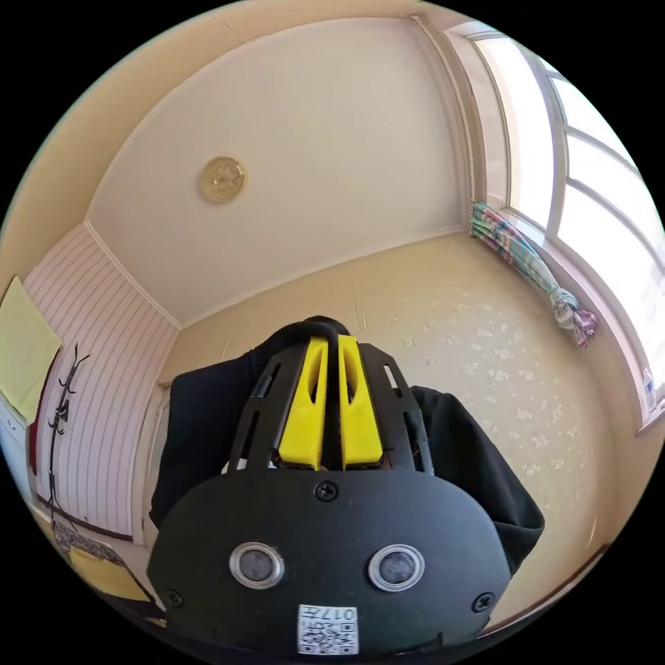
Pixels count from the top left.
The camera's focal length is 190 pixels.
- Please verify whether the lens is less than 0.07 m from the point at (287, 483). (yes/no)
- Yes.
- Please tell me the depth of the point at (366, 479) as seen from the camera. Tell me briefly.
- Approximately 0.052 m.
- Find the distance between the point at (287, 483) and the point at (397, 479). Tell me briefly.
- Somewhere around 0.035 m.
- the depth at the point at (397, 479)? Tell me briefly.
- Looks like 0.051 m.
